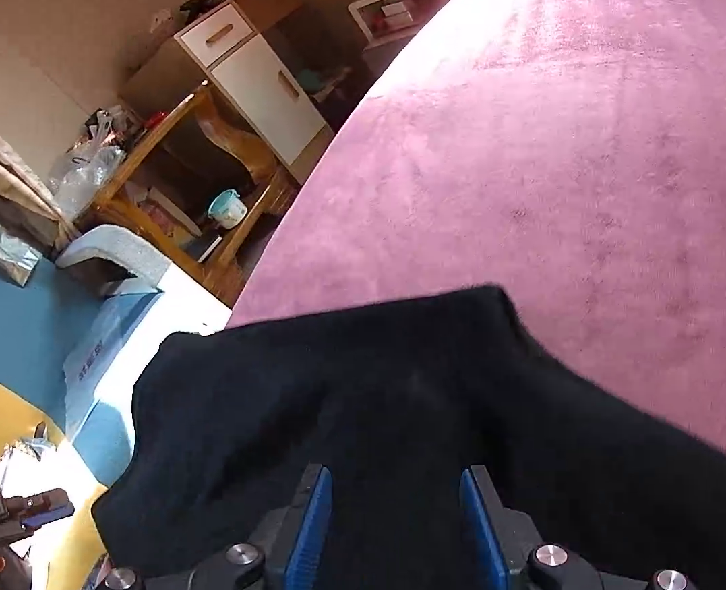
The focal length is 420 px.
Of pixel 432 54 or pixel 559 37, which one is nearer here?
pixel 559 37

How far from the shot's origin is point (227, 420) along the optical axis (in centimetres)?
23.1

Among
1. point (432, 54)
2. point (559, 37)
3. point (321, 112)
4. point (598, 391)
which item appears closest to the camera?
point (598, 391)

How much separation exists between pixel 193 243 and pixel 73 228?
414mm

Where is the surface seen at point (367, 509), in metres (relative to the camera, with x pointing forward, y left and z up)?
(0.150, -0.001, -0.085)

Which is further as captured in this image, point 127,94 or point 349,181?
point 127,94

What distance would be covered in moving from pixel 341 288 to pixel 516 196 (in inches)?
4.69

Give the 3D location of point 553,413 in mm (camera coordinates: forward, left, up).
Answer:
(142, -73, -44)

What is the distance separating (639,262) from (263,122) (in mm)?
1339

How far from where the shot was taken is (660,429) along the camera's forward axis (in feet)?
0.376

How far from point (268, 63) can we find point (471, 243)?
1365 millimetres

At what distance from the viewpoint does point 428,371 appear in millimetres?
169

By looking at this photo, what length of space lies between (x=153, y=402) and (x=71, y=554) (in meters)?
0.617

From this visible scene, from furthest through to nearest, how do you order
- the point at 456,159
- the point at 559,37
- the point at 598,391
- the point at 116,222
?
the point at 116,222, the point at 559,37, the point at 456,159, the point at 598,391

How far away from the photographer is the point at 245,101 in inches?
47.86

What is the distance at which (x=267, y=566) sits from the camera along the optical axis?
0.213 feet

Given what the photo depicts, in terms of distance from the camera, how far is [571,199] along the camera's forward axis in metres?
0.200

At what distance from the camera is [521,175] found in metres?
0.231

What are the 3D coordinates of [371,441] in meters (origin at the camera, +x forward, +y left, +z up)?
(0.162, -0.003, -0.059)

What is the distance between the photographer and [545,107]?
262mm

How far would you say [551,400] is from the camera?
0.478 feet

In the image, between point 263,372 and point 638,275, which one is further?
point 263,372

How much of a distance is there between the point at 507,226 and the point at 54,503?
1.303 feet
